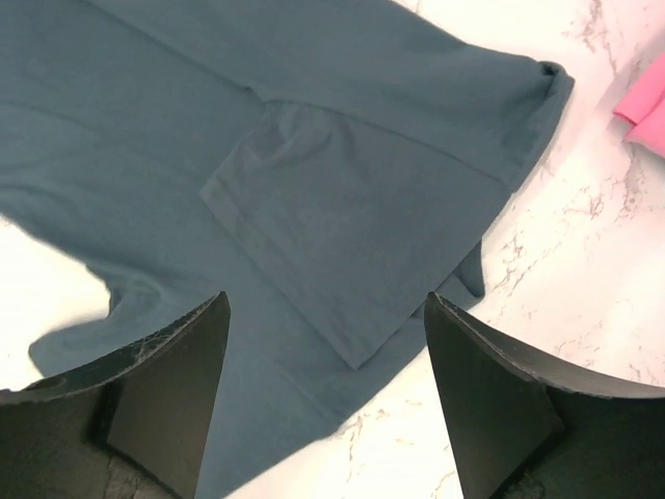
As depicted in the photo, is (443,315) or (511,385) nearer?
(511,385)

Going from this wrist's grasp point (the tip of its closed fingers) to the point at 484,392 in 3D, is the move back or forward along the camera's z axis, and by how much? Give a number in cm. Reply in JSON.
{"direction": "back", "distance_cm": 5.5}

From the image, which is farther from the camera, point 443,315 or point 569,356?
point 569,356

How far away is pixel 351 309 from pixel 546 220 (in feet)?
0.601

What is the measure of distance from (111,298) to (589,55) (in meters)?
0.465

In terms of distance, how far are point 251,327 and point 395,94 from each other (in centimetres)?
23.5

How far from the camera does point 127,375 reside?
0.080 meters

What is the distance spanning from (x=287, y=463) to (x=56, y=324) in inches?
8.96

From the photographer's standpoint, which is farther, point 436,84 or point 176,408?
point 436,84

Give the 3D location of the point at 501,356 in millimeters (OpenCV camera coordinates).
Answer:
(38, 24, 91)

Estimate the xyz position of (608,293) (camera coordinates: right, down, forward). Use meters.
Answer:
(0.237, 0.037, 0.344)

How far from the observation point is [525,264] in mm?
345

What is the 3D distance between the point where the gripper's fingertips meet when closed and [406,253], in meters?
0.207

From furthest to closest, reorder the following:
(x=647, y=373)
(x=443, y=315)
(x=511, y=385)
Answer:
(x=647, y=373)
(x=443, y=315)
(x=511, y=385)

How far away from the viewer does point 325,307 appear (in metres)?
0.342

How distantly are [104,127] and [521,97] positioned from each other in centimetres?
35.9

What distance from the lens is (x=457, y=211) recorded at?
1.132 ft

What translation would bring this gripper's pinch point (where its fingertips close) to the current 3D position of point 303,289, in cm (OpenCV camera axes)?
(-2.1, 1.2, 19.4)

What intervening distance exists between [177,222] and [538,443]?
0.327m

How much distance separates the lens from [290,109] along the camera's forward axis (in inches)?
13.74

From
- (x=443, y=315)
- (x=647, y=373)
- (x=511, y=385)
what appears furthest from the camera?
(x=647, y=373)

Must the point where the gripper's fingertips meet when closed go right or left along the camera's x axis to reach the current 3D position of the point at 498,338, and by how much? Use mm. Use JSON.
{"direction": "right", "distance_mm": 44}

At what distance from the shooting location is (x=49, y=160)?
1.141ft

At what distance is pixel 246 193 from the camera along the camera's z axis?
346 mm

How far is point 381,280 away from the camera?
343 millimetres

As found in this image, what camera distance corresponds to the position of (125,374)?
0.265 feet

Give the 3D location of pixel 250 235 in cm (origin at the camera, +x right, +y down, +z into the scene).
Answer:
(-6.7, -1.3, 34.5)
